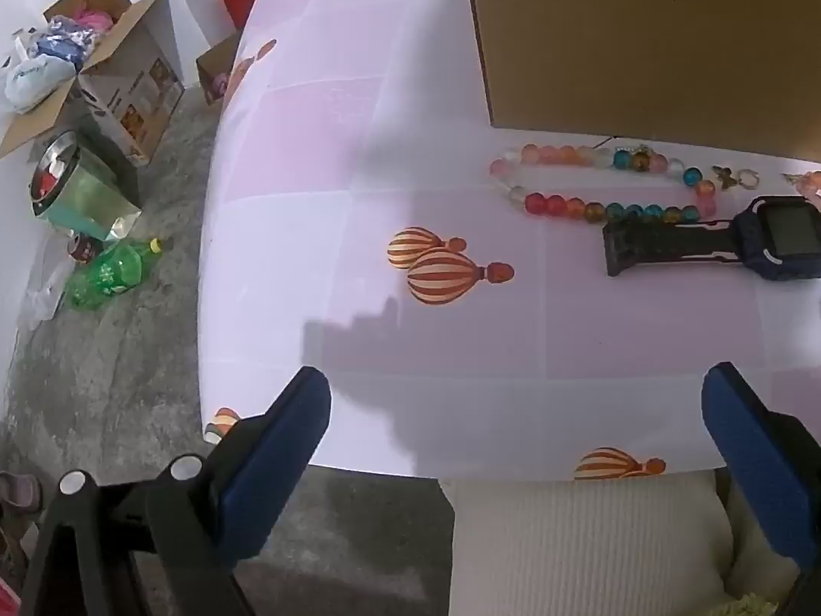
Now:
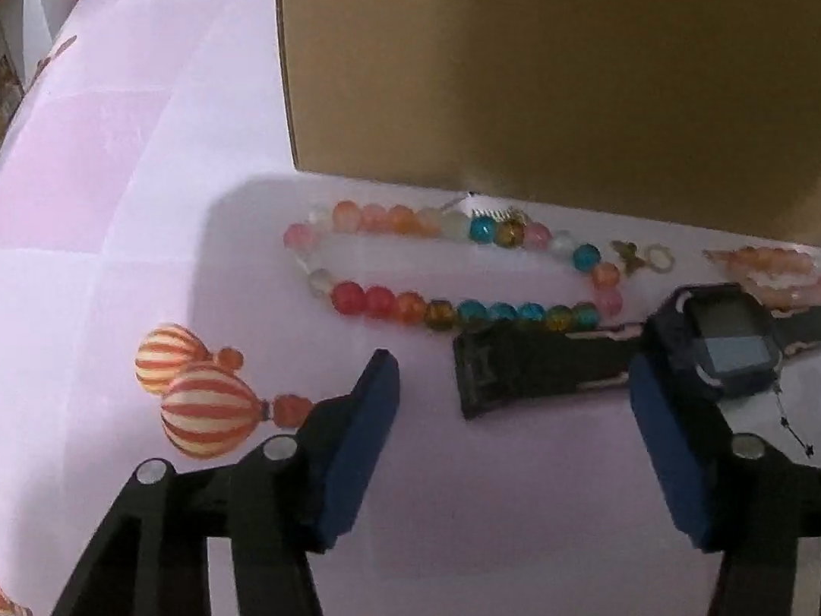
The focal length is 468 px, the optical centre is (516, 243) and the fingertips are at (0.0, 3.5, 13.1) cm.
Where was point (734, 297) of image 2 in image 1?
[799, 205]
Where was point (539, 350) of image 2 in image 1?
[657, 235]
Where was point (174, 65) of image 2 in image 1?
[379, 57]
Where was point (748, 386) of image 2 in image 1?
[805, 269]
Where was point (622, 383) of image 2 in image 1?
[713, 257]
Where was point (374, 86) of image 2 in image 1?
[543, 73]
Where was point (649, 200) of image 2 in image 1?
[743, 137]
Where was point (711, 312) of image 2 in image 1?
[778, 214]
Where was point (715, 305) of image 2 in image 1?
[782, 209]
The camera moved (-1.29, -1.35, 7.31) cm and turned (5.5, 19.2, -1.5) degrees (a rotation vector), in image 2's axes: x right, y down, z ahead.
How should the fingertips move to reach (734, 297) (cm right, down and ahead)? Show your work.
In image 1: (799, 205)
Lens distortion: too large to triangulate
Estimated depth ≈ 14.7 cm
Right of the camera ≈ 7.4 cm
Down from the camera ≈ 1.9 cm
From the fingertips = (right, down, depth) − fingertips = (7.4, 1.9, 14.7) − (0.0, 3.5, 13.1) = (7.4, -1.6, 1.6) cm
Between the fingers? no
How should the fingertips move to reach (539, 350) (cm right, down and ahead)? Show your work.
In image 1: (657, 235)
Lens distortion: small
Without the rotation = (657, 235) rotated by (-5.5, -19.2, 1.5) degrees = (496, 281)
Shift in y = 281 − 350 = -69 px
Pixels from centre = 281 − 243 = 38 px
Depth = (focal length × move down − pixels from centre × move ahead) / shift = (468 × (-1.35) − 38 × 7.31) / (-69) = (-631.8 − 277.78) / (-69) = -909.58 / (-69) = 13.2 cm
Right of the camera = (x − centre x) × depth / focal length = (539 − 516) × 13.2 / 468 = 0.6 cm
Down from the camera = (y − centre y) × depth / focal length = (350 − 243) × 13.2 / 468 = 3.0 cm
From the fingertips = (right, down, depth) − fingertips = (0.6, 3.0, 13.2) − (0.0, 3.5, 13.1) = (0.6, -0.5, 0.1) cm
Between the fingers? yes
